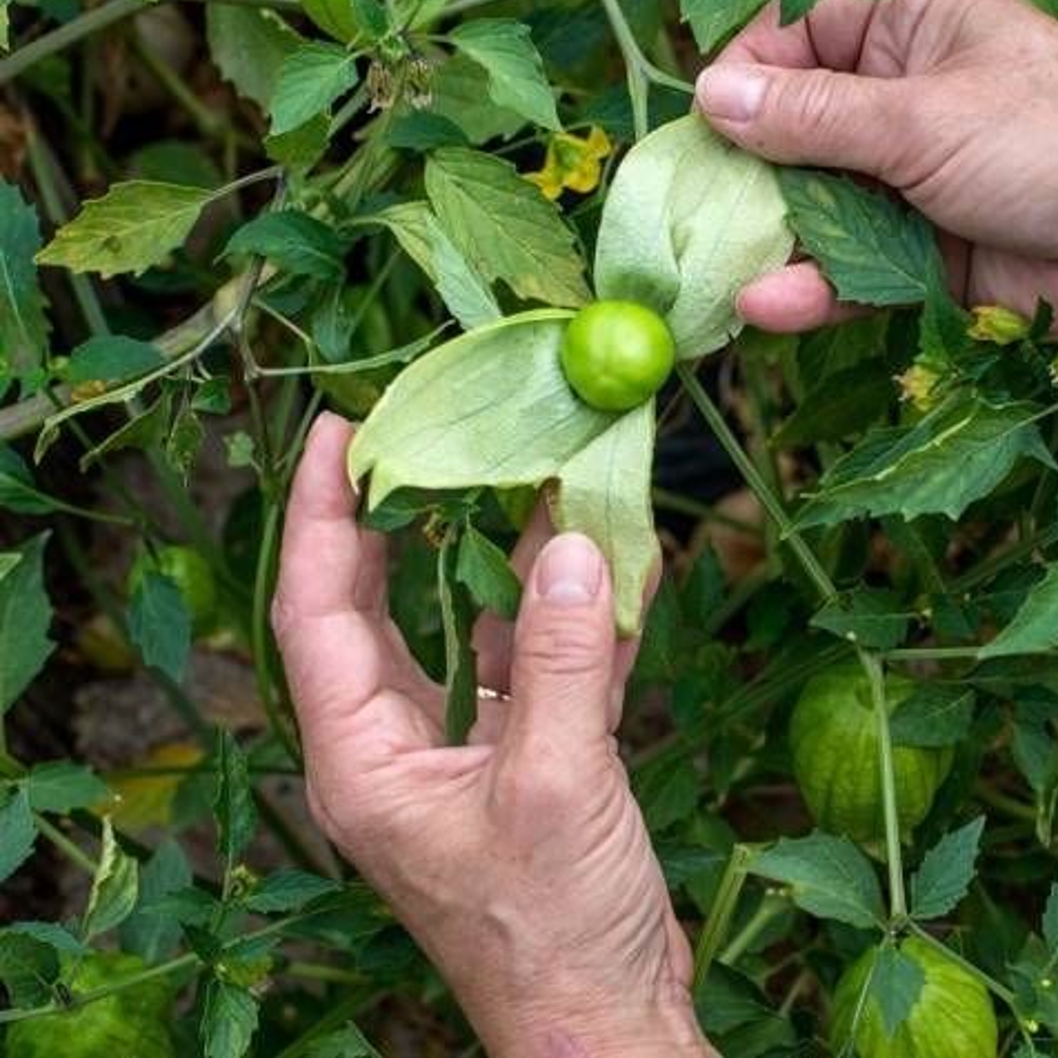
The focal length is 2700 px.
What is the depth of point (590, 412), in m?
0.672
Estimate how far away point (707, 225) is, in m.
0.681
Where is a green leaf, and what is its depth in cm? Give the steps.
Pixel: (930, 463)
Opposite edges: (801, 512), (1036, 425)
Size in the image = sqrt((1036 - 801)**2 + (512 - 425)**2) = 251 px
True size ~ 5.9 cm
Depth = focal length * true size / size in the image = 2700 * 5.9 / 251 = 63.5 cm
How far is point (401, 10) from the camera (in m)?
0.656
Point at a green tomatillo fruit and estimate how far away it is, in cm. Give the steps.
Pixel: (856, 754)
Opposite edges: (816, 674), (903, 834)
Size in the image = sqrt((903 - 816)**2 + (834 - 674)**2) = 182 px
True size ~ 4.8 cm
Depth = focal length * true size / size in the image = 2700 * 4.8 / 182 = 71.2 cm
